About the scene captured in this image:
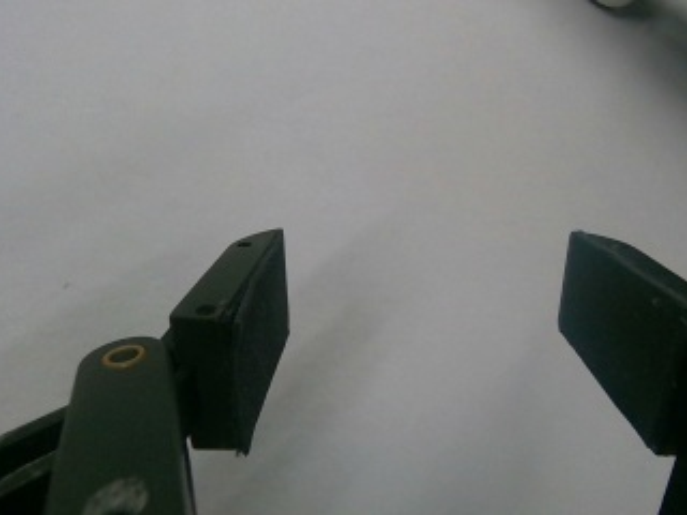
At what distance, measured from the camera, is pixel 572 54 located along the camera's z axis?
0.27 meters

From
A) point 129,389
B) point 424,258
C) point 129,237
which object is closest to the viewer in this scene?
point 129,389

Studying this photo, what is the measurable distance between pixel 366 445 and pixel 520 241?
0.11m

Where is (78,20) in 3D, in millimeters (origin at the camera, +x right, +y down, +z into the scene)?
(-104, -93, 190)

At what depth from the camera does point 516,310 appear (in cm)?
17.6

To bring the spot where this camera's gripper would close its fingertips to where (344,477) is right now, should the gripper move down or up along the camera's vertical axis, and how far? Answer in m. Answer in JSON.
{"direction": "down", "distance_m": 0.062}

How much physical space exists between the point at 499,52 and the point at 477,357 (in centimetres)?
17.9

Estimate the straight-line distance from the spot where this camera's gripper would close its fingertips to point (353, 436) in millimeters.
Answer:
62

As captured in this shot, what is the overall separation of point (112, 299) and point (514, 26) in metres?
0.26

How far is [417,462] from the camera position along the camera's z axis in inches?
5.56

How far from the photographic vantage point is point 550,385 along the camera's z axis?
0.538ft

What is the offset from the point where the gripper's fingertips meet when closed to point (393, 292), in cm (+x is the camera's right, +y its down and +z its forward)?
(0.0, 1.1, 5.6)

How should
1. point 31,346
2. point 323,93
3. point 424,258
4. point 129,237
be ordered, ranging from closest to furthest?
point 31,346 → point 129,237 → point 424,258 → point 323,93

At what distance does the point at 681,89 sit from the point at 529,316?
228mm

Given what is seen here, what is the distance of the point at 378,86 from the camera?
21.5cm

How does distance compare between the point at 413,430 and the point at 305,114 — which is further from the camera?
the point at 305,114

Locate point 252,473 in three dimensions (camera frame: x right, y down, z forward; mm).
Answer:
(-25, 59, 130)

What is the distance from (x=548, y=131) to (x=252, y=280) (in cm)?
20.3

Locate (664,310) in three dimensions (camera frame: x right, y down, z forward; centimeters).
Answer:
(5.3, 0.9, 7.2)

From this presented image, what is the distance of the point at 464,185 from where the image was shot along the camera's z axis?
199 mm

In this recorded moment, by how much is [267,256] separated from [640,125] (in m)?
0.26

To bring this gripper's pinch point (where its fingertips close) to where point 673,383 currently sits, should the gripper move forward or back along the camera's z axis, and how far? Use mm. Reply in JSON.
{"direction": "back", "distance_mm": 40}

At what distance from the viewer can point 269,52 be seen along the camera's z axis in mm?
208

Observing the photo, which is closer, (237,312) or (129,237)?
(237,312)

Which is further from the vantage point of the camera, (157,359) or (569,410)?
(569,410)

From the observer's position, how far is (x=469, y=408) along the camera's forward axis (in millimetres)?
153

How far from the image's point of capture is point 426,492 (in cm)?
13.8
